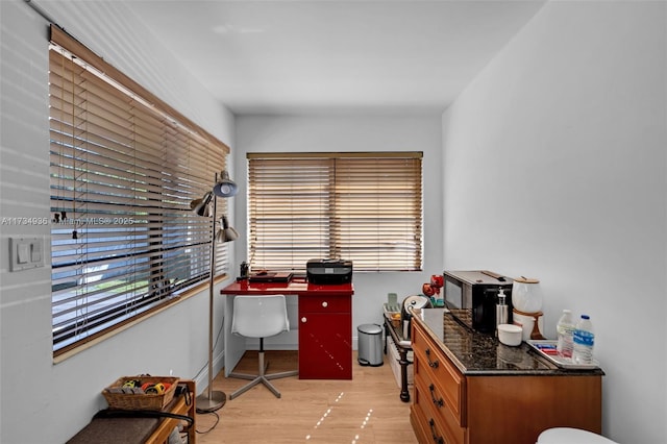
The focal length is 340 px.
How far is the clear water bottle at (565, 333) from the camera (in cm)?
147.5
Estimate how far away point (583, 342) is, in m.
1.365
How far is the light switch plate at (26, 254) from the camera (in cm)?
118.6
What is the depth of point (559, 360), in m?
1.445
